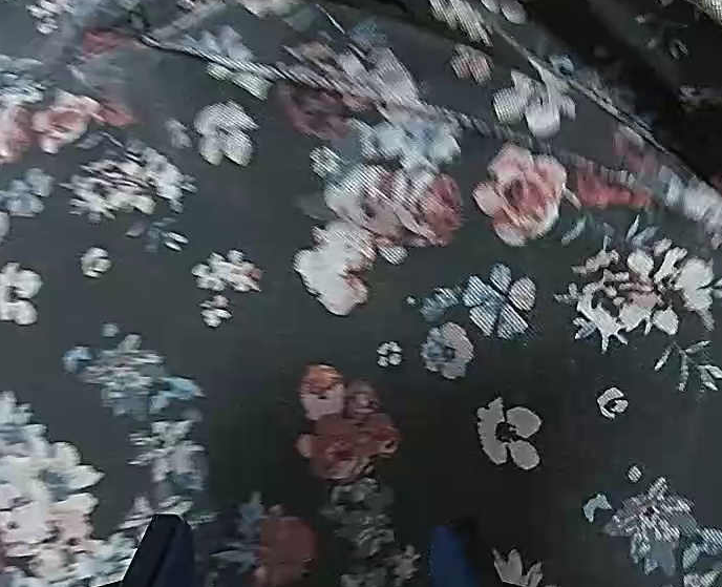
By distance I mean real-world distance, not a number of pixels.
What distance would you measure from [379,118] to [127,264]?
0.287 ft

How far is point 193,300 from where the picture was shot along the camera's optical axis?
0.175 m

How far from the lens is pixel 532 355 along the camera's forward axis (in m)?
0.175

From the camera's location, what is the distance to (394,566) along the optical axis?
6.14 inches

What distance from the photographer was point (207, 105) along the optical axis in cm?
19.4

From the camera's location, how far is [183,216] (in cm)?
18.2

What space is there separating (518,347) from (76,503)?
0.129 meters

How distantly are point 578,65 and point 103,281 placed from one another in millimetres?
169

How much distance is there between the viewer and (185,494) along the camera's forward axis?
0.522ft

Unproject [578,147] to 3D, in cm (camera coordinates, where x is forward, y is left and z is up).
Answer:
(19.6, -7.0, 4.7)

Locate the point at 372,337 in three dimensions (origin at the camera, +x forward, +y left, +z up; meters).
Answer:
(0.174, -0.003, -0.012)

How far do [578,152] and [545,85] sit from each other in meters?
0.026

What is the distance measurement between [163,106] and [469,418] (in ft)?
0.436

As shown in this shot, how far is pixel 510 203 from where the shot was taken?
7.42 inches

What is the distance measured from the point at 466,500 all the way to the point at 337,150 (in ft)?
0.349

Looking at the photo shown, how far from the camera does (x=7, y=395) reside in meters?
0.163

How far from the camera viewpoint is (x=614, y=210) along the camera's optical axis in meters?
0.190

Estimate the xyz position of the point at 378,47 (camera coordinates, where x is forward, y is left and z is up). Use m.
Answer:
(0.201, -0.007, 0.080)
